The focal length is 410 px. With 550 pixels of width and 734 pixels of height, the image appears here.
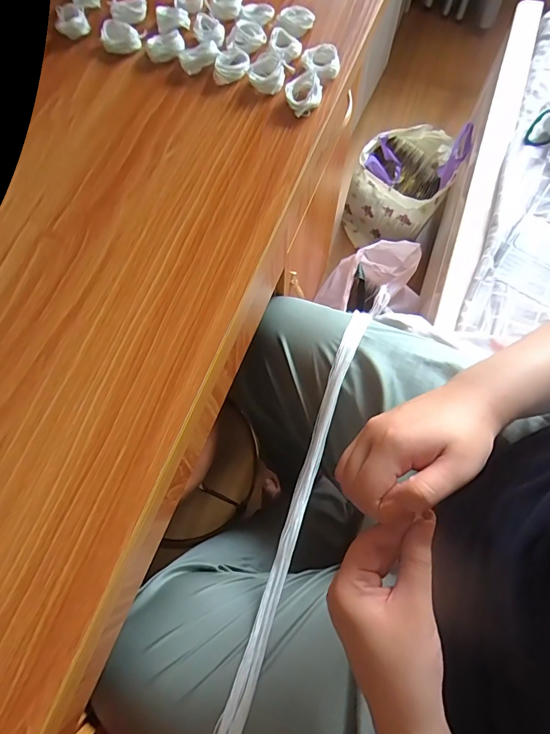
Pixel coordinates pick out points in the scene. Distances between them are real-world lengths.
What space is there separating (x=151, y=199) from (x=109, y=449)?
0.582 feet

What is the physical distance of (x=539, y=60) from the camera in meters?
0.810

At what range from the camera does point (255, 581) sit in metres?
0.447

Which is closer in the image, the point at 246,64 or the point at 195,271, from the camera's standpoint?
the point at 195,271

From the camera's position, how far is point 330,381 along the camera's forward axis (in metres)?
0.466

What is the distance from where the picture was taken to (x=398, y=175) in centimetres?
105.1

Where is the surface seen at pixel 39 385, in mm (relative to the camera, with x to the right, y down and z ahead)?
(-141, 11, 245)

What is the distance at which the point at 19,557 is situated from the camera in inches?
8.40

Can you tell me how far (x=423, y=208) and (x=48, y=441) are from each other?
0.972 metres

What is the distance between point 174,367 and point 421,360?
301 millimetres

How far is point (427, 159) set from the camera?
109.0cm

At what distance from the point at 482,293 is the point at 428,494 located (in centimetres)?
48.6

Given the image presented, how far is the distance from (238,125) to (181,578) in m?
0.451

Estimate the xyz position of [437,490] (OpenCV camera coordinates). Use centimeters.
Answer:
(10.0, 7.6, 25.2)

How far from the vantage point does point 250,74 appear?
32.1 cm

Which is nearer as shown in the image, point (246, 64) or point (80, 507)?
point (80, 507)

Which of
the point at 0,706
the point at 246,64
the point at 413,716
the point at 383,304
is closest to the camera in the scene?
the point at 0,706

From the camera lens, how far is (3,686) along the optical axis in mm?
194

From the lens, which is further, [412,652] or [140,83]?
[140,83]

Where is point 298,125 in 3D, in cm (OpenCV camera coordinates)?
(1.8, -18.5, 31.4)

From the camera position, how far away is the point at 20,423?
23.8 centimetres

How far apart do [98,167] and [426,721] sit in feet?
1.385

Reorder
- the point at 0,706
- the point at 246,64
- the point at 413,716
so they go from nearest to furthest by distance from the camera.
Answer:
the point at 0,706 → the point at 413,716 → the point at 246,64
